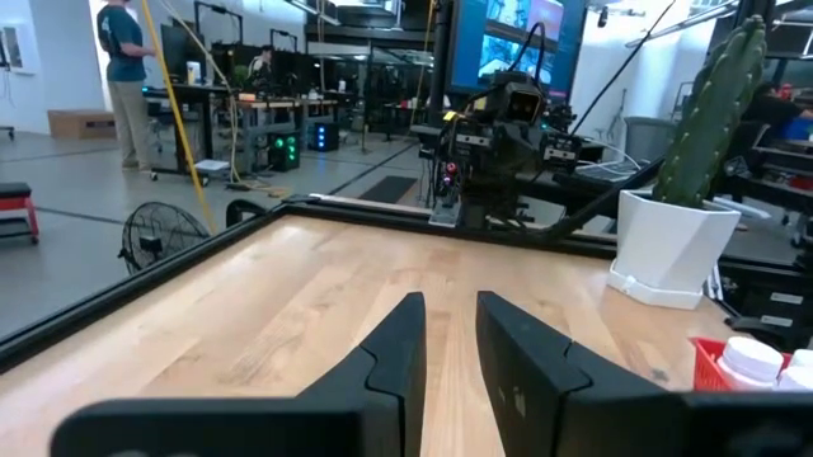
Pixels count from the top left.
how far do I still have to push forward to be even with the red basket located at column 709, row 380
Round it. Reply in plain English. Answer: Along the gripper's pointing direction, the red basket located at column 709, row 380 lies ahead of the fingertips by 0.19m.
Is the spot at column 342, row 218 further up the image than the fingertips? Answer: Yes.
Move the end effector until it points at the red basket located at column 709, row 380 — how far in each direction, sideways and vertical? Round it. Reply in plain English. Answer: In its own frame, the gripper should go toward the red basket located at column 709, row 380 by 0.25m to the right and 0.18m down.
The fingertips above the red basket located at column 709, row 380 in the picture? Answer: Yes.
